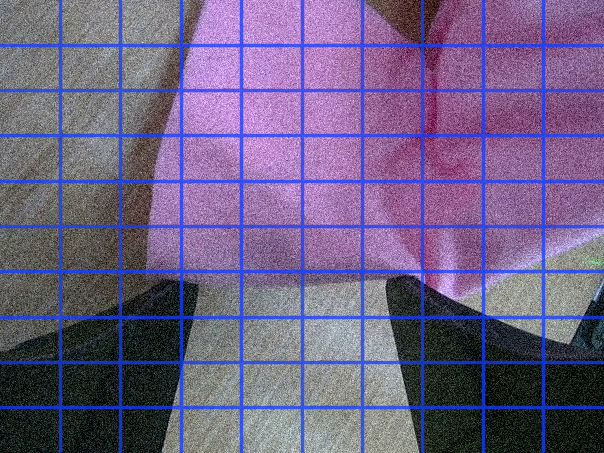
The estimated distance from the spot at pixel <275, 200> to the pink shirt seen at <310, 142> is 1.2 inches.
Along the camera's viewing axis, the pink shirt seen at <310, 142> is 6.2 inches out.
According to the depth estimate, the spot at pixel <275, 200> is 5.9 inches from the camera.
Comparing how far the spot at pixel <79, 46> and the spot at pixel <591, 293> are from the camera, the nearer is the spot at pixel <79, 46>.
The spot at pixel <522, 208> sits 5.6 inches from the camera.
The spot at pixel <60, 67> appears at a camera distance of 4.5 inches.
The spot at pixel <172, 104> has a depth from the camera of 5.3 inches.
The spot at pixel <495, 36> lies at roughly 6.1 inches from the camera.
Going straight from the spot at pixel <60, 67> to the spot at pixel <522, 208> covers 6.6 inches.
